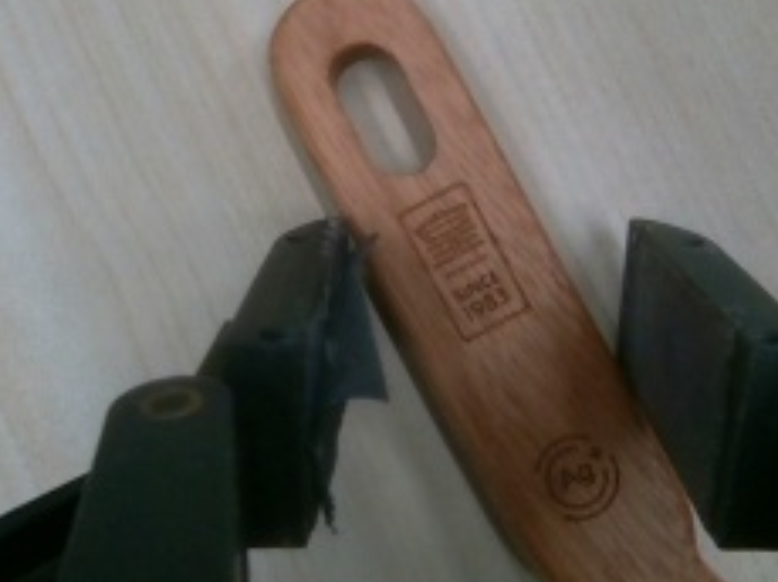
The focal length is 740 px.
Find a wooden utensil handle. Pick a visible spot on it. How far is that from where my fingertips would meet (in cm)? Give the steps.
Where the fingertips would meet: at (476, 269), depth ~ 11.2 cm
Wooden utensil handle: at (471, 312), depth ~ 10.8 cm
Ahead = object depth - fingertip depth = 10.8 - 11.2 = -0.4 cm
Right of the fingertips ~ -0.1 cm
Down from the fingertips ~ 0.6 cm
Distance = sqrt(ahead**2 + right**2 + down**2) = sqrt((-0.4)**2 + (-0.1)**2 + 0.6**2) = 0.7 cm
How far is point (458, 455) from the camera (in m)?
0.113
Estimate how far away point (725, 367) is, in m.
0.071
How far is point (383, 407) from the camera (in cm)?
11.3
